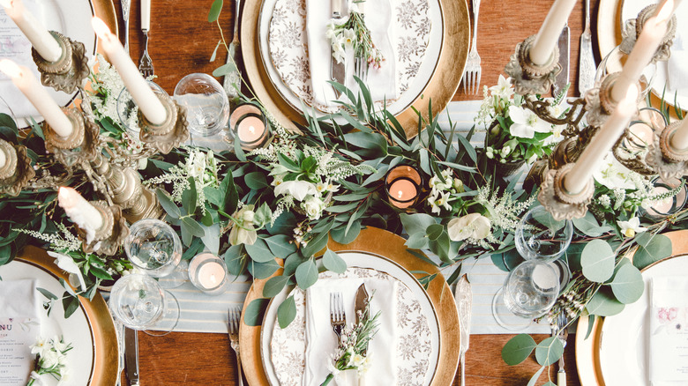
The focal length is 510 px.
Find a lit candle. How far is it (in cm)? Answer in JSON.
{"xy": [602, 144], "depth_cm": 41.9}
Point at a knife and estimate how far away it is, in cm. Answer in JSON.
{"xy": [563, 61], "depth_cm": 71.3}
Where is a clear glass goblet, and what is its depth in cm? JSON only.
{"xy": [526, 294], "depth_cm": 69.9}
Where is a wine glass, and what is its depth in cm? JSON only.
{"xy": [144, 304], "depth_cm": 70.8}
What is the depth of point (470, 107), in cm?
73.7
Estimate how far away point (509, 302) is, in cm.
70.5
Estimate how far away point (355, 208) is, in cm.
67.6
